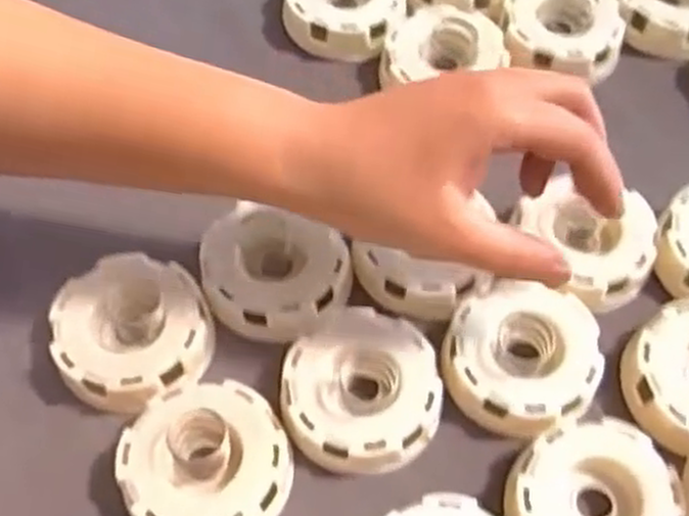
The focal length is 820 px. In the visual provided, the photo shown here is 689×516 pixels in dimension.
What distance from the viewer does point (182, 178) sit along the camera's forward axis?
309 mm

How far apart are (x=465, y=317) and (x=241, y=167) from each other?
117 millimetres

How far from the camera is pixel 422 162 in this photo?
28.9cm

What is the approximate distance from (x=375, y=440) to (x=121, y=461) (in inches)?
3.92

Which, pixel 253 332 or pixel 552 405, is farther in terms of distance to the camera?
pixel 253 332

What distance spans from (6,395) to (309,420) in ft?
0.446

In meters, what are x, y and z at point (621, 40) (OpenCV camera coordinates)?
(0.149, -0.116, 0.442)

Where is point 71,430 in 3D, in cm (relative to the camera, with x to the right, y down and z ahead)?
(-11.5, 7.3, 34.5)

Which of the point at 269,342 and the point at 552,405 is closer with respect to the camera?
the point at 552,405

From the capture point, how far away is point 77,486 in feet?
1.091

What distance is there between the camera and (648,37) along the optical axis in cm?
45.4

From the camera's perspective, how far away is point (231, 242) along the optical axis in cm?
36.8

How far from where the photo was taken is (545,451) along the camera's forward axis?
317 mm

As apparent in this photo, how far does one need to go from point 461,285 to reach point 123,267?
0.489ft

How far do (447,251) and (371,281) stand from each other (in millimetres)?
72

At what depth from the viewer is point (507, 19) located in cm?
45.6

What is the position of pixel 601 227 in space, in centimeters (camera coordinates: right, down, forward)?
(12.1, -1.4, 38.0)

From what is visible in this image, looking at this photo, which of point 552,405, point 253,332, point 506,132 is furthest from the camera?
point 253,332

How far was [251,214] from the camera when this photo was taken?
374 millimetres

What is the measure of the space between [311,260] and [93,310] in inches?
3.78

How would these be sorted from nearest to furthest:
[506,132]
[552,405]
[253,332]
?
[506,132] → [552,405] → [253,332]

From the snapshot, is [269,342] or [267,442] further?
[269,342]

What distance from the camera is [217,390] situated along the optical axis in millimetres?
332
